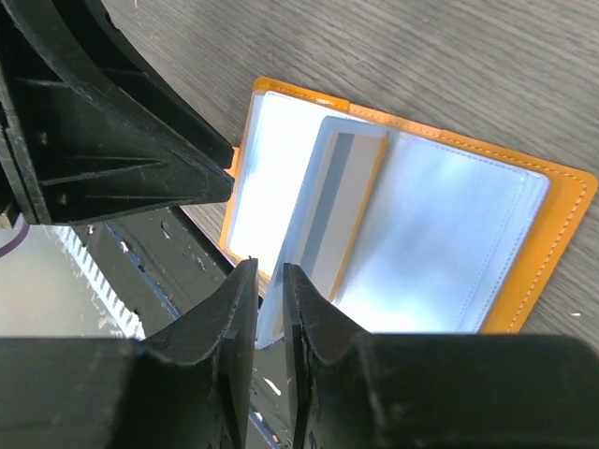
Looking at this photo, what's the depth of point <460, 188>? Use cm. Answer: around 16.5 cm
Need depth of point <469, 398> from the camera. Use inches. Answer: around 1.3 in
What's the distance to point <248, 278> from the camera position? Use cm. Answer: around 12.2 cm
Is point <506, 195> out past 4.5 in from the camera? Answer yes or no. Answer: yes
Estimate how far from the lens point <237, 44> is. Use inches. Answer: around 9.0 in
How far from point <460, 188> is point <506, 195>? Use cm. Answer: around 1.7 cm
